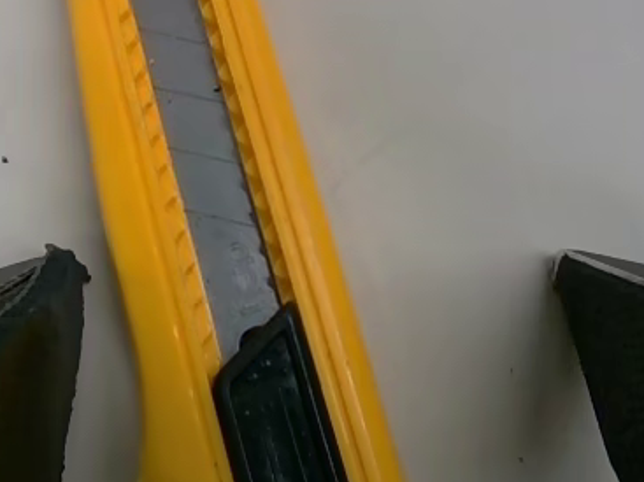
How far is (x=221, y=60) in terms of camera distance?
0.320 feet

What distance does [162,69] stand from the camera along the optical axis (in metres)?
0.098

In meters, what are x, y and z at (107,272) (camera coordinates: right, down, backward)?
(-0.031, 0.004, -0.098)

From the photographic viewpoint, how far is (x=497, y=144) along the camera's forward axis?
0.105m

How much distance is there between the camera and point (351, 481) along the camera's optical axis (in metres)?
0.078

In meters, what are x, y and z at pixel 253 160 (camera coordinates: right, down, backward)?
(-0.009, -0.011, -0.093)

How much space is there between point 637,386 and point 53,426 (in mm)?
69

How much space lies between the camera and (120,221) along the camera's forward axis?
0.090 metres

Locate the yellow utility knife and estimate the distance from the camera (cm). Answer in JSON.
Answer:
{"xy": [216, 230], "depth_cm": 9.0}

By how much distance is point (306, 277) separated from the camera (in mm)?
84

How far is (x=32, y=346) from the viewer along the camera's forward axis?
7.7 cm

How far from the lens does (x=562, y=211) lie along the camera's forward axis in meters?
0.103

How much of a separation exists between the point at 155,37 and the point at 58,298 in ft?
0.131

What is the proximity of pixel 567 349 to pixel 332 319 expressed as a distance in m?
0.039

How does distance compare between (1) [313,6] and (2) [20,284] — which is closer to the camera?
(2) [20,284]

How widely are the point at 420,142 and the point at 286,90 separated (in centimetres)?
2.2
